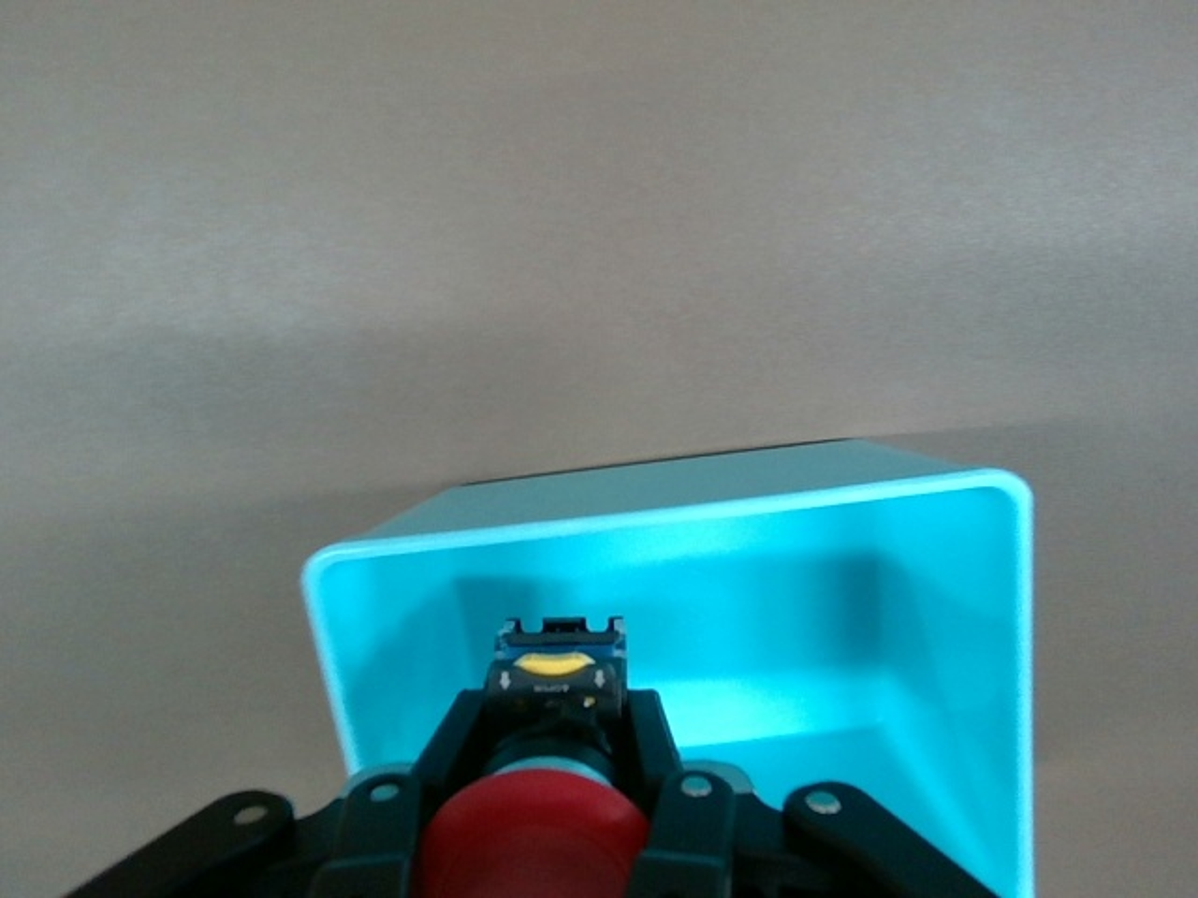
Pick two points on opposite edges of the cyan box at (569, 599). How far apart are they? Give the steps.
Actual size ~ 14.3 cm
Edges: (320, 552), (1029, 686)
Size in the image = sqrt((1029 - 320)**2 + (686 - 552)**2) = 722 px
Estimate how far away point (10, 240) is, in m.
0.199
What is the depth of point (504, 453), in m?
0.208
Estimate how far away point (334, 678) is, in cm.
14.5
